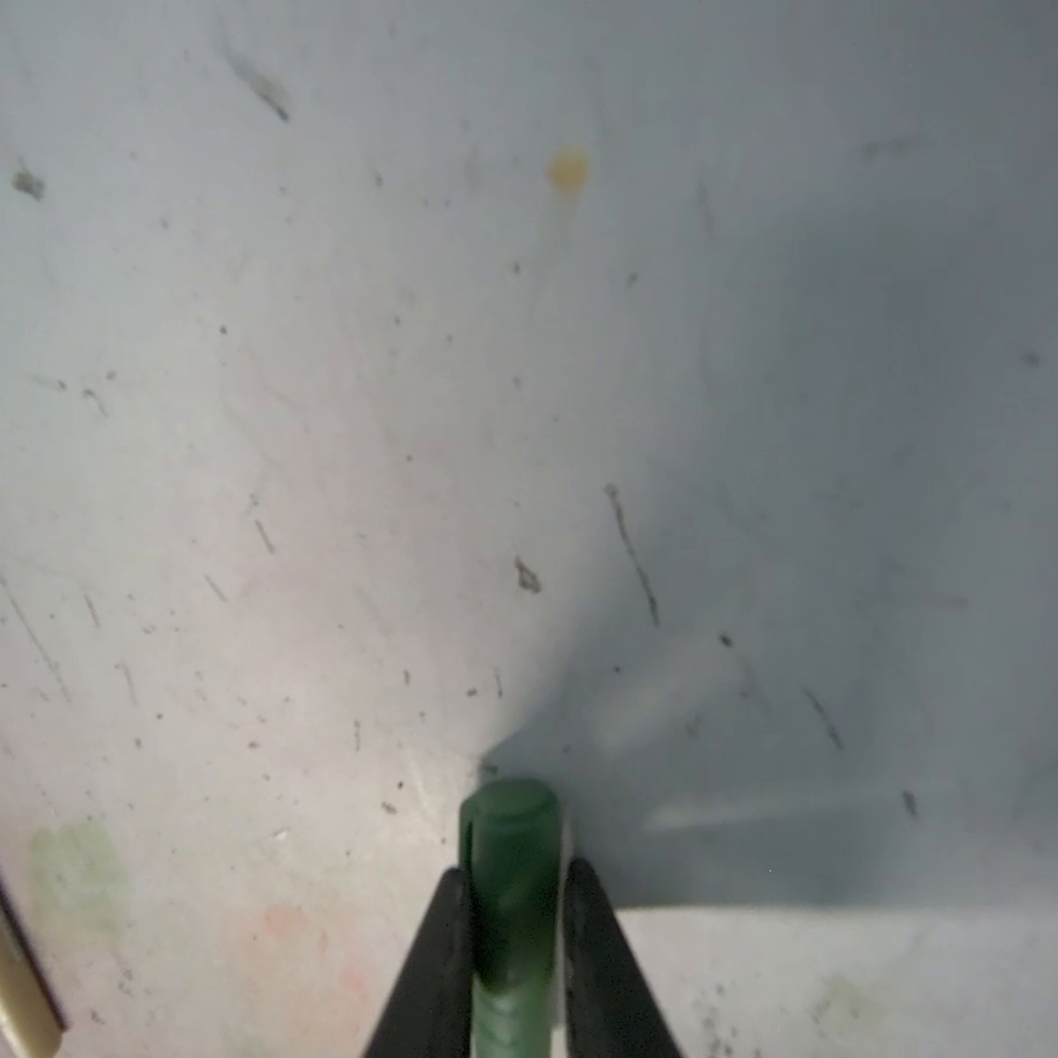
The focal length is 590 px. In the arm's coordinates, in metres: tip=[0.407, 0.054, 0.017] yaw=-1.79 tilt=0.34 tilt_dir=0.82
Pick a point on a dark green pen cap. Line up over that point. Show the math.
Dark green pen cap: at (510, 848)
Where the gripper would land: (508, 888)
Error right in the picture ≈ 0.003 m
Error up in the picture ≈ 0.014 m
Picture right, in the arm's axes = (cos(yaw), sin(yaw)) = (cos(-1.79), sin(-1.79)) = (-0.217, -0.976)
Picture up, in the arm's axes = (-sin(yaw), cos(yaw)) = (0.976, -0.217)
Move = error right × picture right + error up × picture up = 0.003 × (-0.217, -0.976) + 0.014 × (0.976, -0.217) = (0.013, -0.006) m
Goal = tip + move = (0.407, 0.054) + (0.013, -0.006) = (0.420, 0.048) m
Distance to move = √(0.013² + (-0.006)²) = 0.014 m
Lined up to begin with (within 0.02 m)? 0.014 < 0.02, so yes
